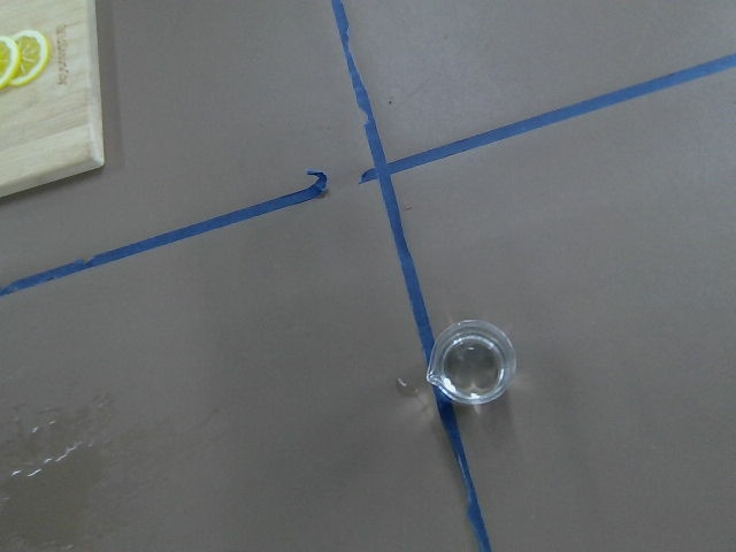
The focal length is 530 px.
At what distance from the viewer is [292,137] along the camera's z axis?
0.448 m

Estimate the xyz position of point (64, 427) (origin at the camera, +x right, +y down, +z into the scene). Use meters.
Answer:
(-0.240, 0.121, 0.418)

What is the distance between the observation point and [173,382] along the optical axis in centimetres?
41.2

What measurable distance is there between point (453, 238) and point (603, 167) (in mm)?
122

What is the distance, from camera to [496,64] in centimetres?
43.1

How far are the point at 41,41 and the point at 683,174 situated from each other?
0.567 m

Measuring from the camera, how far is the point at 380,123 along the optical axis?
436mm

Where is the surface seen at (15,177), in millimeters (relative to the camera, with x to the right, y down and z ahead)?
(-313, -85, 469)

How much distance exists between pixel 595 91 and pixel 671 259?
142 millimetres

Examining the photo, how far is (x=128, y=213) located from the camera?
458 mm

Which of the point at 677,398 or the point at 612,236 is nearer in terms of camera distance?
the point at 677,398

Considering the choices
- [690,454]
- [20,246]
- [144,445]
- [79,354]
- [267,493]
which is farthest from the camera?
[20,246]

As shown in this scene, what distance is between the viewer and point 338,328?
39.9 cm

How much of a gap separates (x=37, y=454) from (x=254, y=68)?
366 mm

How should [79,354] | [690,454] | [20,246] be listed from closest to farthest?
[690,454]
[79,354]
[20,246]

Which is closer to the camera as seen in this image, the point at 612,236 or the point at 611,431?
the point at 611,431

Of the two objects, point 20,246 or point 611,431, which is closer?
point 611,431

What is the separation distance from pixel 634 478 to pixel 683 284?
134mm

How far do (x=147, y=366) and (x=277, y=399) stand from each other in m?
0.112

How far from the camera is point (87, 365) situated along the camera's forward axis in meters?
0.429

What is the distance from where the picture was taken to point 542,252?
1.267 feet

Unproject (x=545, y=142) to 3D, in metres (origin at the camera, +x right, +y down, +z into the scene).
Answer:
(0.135, -0.101, 0.407)

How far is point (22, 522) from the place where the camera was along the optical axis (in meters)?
0.405
